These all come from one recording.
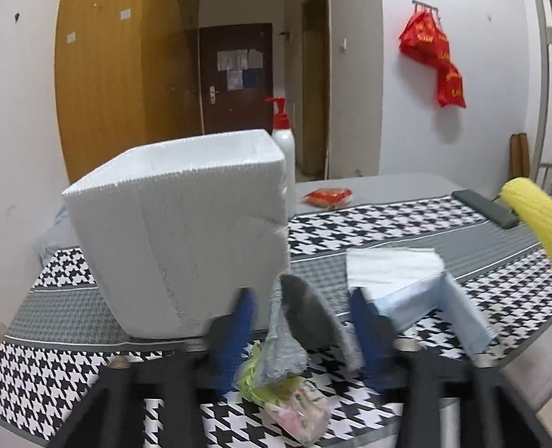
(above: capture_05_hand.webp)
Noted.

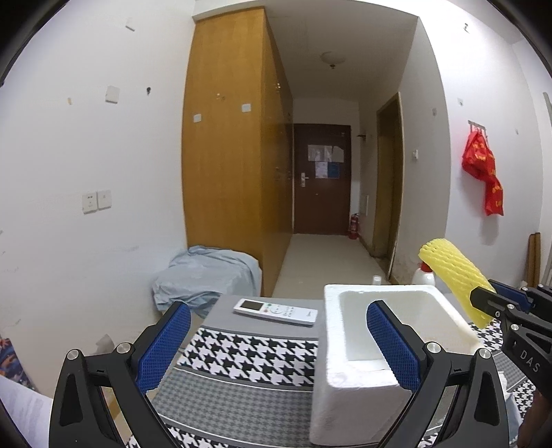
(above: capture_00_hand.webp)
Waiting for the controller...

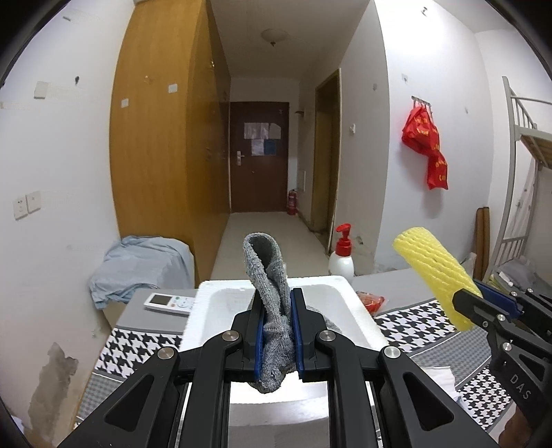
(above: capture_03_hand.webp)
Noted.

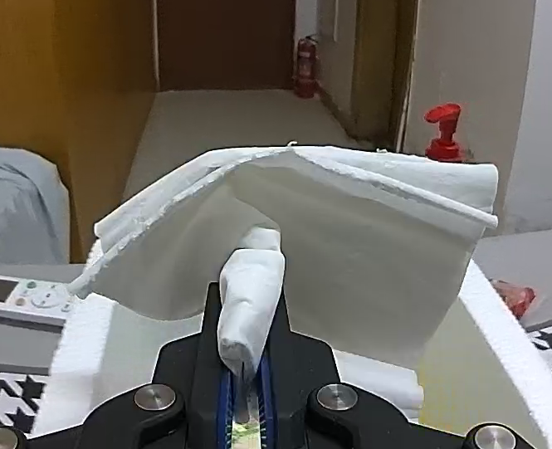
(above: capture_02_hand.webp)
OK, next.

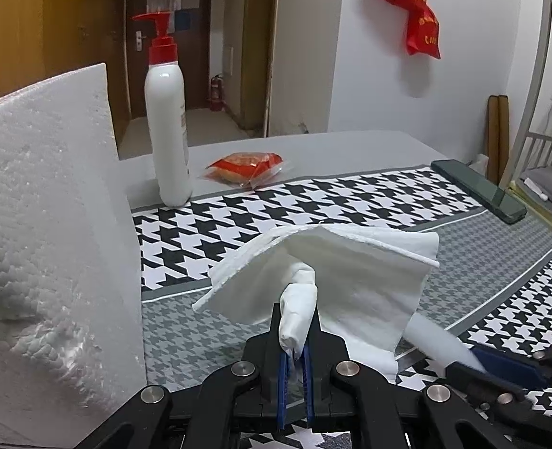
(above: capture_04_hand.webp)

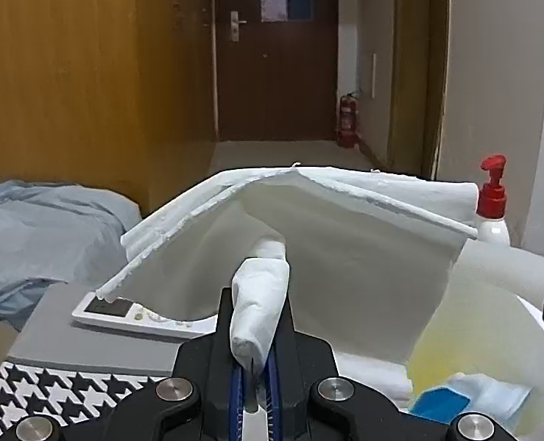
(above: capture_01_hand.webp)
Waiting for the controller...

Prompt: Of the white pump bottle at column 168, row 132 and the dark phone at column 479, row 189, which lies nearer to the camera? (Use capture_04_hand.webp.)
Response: the white pump bottle

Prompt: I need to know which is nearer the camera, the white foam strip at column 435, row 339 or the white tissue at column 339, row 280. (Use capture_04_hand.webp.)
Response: the white tissue

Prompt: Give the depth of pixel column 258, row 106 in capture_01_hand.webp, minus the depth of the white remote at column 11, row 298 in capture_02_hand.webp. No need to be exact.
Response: 335 cm

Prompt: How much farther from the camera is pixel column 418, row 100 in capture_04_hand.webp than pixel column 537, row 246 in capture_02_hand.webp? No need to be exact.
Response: 85 cm

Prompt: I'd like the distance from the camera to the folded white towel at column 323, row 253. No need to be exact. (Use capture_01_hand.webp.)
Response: 12 cm

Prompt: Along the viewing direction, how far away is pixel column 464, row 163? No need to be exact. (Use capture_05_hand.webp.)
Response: 148 cm

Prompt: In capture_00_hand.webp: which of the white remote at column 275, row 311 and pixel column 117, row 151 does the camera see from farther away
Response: pixel column 117, row 151

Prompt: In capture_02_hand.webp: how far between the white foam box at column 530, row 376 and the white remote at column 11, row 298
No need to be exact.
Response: 40 cm

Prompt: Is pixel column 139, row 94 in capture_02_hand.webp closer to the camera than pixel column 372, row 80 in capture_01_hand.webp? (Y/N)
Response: Y

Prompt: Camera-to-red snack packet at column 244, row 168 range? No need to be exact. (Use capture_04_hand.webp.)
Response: 32 cm

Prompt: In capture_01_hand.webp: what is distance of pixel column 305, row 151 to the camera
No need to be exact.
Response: 355 cm

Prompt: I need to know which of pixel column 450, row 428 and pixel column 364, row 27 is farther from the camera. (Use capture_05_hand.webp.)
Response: pixel column 364, row 27

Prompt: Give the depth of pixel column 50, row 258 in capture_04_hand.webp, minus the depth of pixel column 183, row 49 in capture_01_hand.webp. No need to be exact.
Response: -193 cm

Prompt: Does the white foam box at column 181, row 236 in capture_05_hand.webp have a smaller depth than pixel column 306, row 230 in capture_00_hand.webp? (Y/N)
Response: Y

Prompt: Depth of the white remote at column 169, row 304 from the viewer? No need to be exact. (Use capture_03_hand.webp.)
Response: 40 cm

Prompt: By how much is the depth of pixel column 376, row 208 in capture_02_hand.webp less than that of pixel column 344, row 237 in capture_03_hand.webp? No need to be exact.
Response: 22 cm

